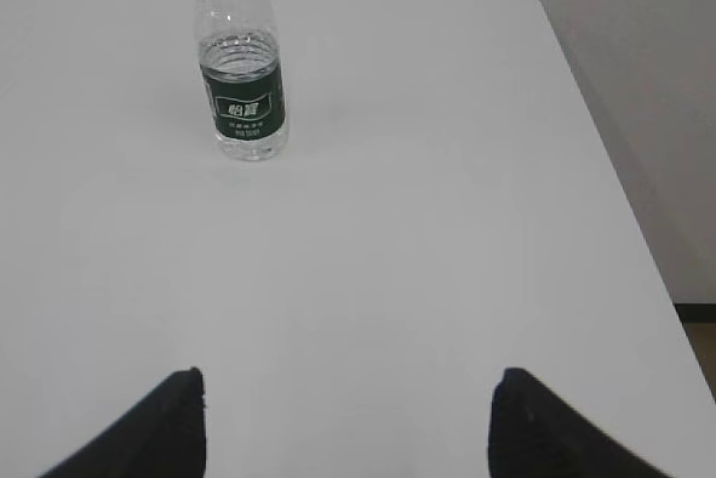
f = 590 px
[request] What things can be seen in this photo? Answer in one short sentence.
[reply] A clear bottle with a dark green label stands on a white table, with two dark gripper fingers at the bottom edge and a grey wall at the right.
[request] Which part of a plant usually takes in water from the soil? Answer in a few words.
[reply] The roots
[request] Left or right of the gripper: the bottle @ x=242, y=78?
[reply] left
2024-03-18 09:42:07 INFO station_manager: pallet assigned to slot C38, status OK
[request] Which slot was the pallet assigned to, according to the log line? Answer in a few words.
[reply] Slot C38
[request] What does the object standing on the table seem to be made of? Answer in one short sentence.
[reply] It seems to be made of clear plastic.
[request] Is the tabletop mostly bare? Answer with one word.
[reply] Yes
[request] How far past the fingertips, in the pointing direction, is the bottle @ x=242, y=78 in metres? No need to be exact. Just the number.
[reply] 0.34
